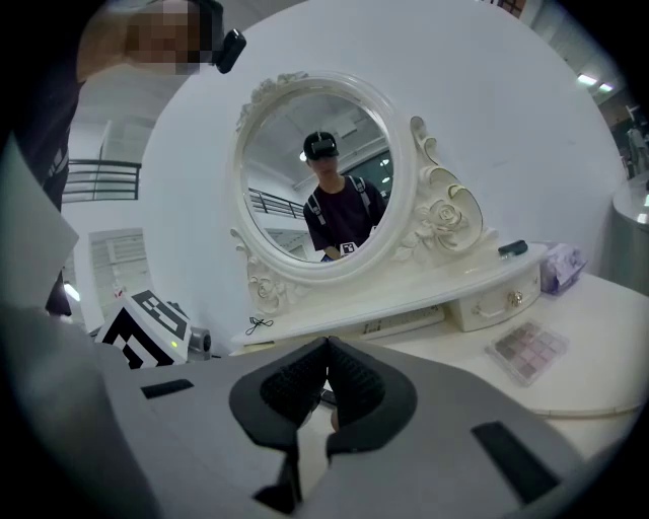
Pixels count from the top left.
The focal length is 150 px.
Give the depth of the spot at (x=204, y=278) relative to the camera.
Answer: approximately 0.66 m
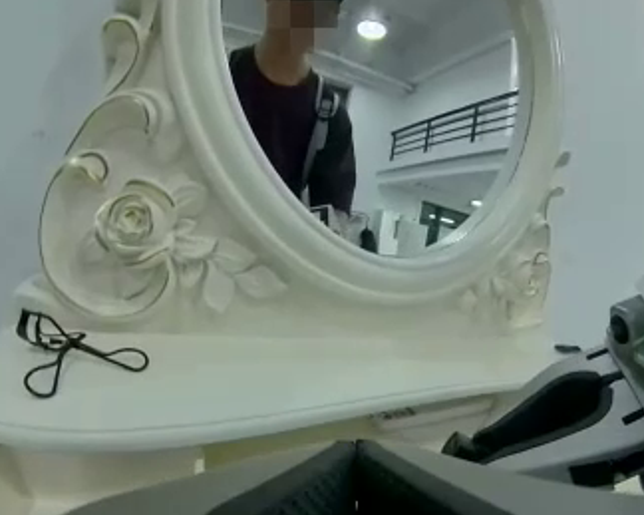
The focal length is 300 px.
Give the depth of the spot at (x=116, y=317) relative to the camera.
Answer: approximately 0.23 m
